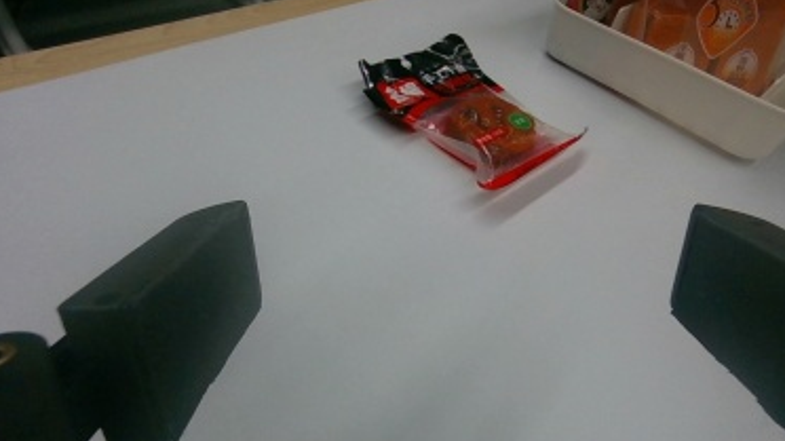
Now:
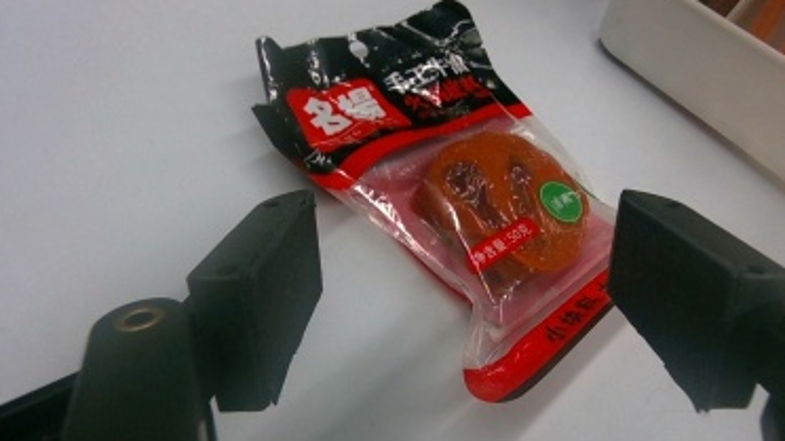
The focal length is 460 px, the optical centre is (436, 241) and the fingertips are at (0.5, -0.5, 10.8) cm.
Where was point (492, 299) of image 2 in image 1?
[487, 157]
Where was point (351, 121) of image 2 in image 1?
[408, 97]
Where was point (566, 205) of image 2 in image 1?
[522, 122]
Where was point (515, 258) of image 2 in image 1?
[497, 143]
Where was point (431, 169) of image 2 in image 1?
[453, 112]
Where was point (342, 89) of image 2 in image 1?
[401, 83]
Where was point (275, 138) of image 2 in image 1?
[376, 103]
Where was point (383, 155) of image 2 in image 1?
[427, 107]
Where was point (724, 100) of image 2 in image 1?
[620, 74]
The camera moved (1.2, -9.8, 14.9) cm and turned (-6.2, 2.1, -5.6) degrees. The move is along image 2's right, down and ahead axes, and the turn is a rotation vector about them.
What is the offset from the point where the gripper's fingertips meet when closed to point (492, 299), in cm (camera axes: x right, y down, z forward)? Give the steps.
In image 1: (487, 157)
Lens distortion: small
With the camera's turn undone = (487, 157) rotated by (6.2, -2.1, 5.6) degrees = (482, 110)
Parallax in y = 110 - 299 = -189 px
Pixels from centre = 110 - 241 = -131 px
Depth = (focal length * move down - pixels from centre * move ahead) / parallax = (460 * (-9.8) - (-131) * 14.9) / (-189) = (-4508 - (-1951.9)) / (-189) = -2556.1 / (-189) = 13.5 cm
Right of the camera = (x - centre x) * depth / focal length = (492 - 436) * 13.5 / 460 = 1.6 cm
Down from the camera = (y - centre y) * depth / focal length = (299 - 241) * 13.5 / 460 = 1.7 cm
Offset = (right, down, depth) - fingertips = (1.6, 1.7, 13.5) - (0.5, -0.5, 10.8) = (1.1, 2.2, 2.7) cm
Would closing now pinch that exact spot? no
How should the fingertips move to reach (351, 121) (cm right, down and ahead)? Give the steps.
In image 1: (408, 97)
Lens distortion: small
With the camera's turn undone = (408, 97) rotated by (6.2, -2.1, 5.6) degrees = (407, 37)
Parallax in y = 37 - 121 = -84 px
Pixels from centre = 37 - 241 = -204 px
Depth = (focal length * move down - pixels from centre * move ahead) / parallax = (460 * (-9.8) - (-204) * 14.9) / (-84) = (-4508 - (-3039.6)) / (-84) = -1468.4 / (-84) = 17.5 cm
Right of the camera = (x - centre x) * depth / focal length = (351 - 436) * 17.5 / 460 = -3.2 cm
Down from the camera = (y - centre y) * depth / focal length = (121 - 241) * 17.5 / 460 = -4.6 cm
Offset = (right, down, depth) - fingertips = (-3.2, -4.6, 17.5) - (0.5, -0.5, 10.8) = (-3.7, -4.1, 6.7) cm
Would closing now pinch that exact spot? no
